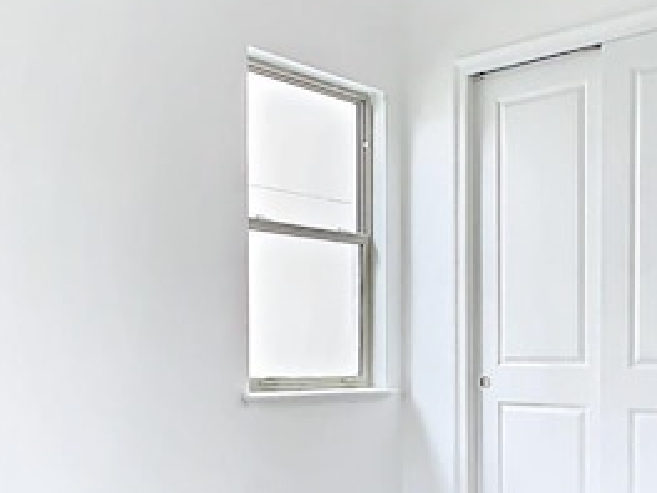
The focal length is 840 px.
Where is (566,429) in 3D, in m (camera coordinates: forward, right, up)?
(3.61, 1.06, -0.81)

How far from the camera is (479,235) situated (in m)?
4.03

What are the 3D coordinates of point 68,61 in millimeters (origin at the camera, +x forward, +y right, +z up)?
(3111, -882, 618)

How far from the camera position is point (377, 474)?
397cm

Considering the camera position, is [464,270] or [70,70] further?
[464,270]

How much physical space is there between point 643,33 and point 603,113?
1.12 feet

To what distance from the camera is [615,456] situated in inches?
133

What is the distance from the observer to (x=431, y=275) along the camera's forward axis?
4.08m

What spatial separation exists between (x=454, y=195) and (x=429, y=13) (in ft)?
2.97

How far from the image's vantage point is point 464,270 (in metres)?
3.98

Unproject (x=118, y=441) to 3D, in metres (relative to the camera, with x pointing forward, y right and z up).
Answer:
(3.07, -0.76, -0.71)

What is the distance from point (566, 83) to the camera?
3.79 meters

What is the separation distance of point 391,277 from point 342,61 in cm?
103

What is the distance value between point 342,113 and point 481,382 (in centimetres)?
147

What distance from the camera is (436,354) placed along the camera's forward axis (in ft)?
13.2

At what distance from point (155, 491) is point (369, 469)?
3.82ft

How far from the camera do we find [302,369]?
3871 millimetres

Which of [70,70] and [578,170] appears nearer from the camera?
[70,70]

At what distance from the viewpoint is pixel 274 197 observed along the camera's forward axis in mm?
3862

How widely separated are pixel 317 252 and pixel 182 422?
1111 millimetres
